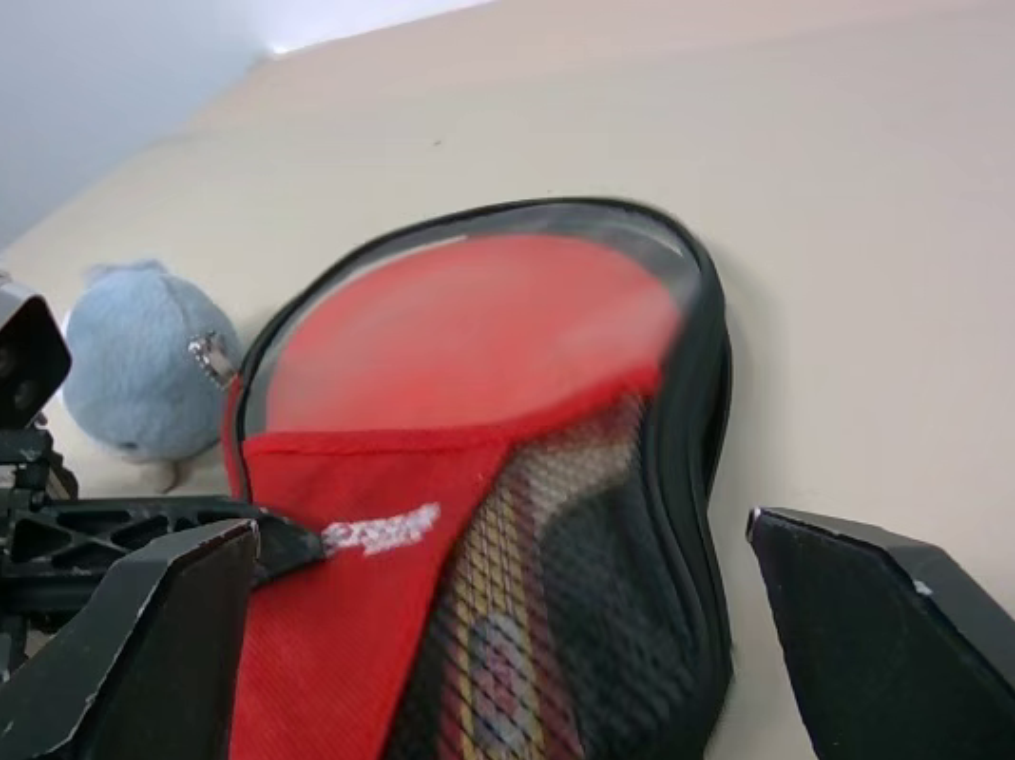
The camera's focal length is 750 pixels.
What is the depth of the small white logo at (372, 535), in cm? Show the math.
Real span ≈ 3.0 cm
Opposite edges: (323, 545), (433, 523)
Span in the image = √((433 - 323)² + (545 - 523)²) = 112 px
Depth = focal length · real span / span in the image = 750 · 3.0 / 112 = 20.1 cm
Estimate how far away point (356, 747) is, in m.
0.158
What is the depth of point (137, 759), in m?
0.065
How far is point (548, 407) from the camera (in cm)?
20.6
